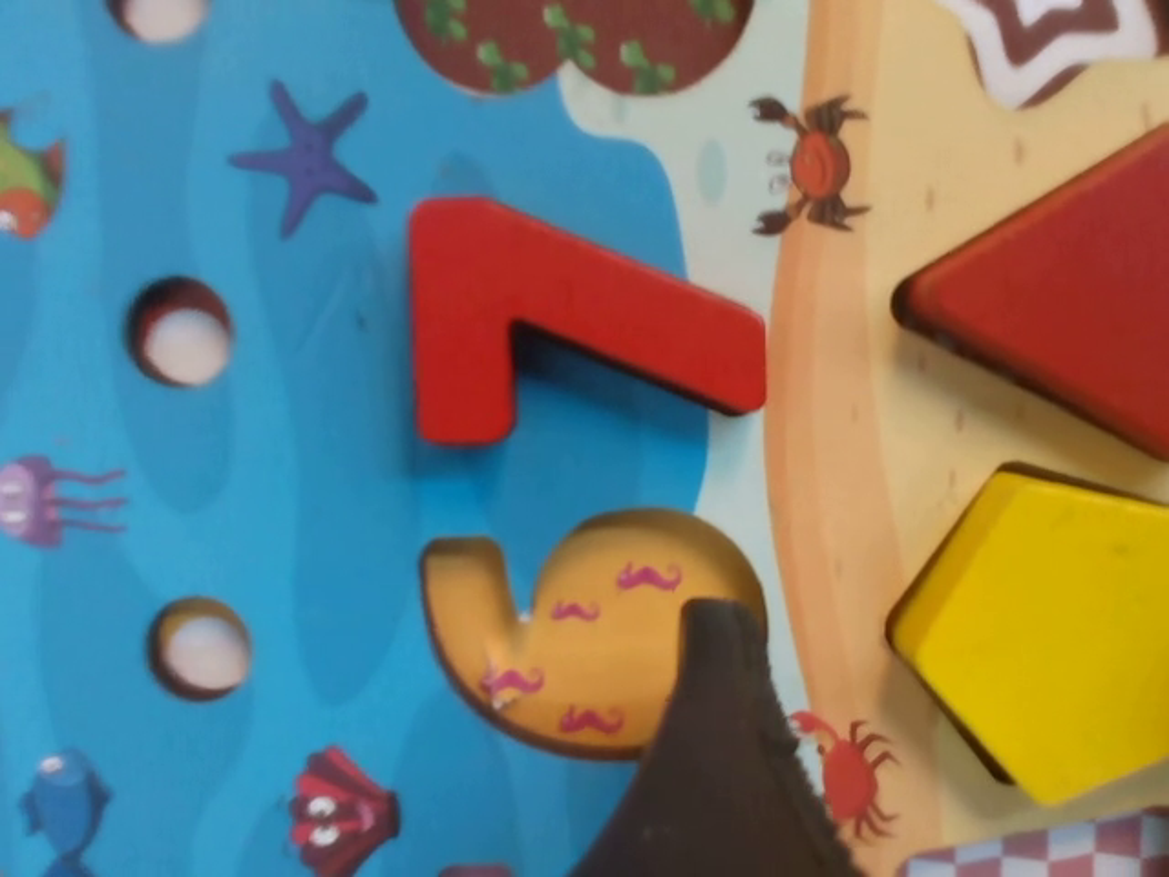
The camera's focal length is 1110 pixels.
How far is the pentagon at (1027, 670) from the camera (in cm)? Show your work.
True span ≈ 3.6 cm
Endpoints: (1027, 466), (1027, 793)
Apparent span = 793 - 466 = 327 px
Depth = focal length * true span / apparent span = 1110 * 3.6 / 327 = 12.2 cm
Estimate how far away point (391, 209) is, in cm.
12.8
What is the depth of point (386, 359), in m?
0.129
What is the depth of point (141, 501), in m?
0.133
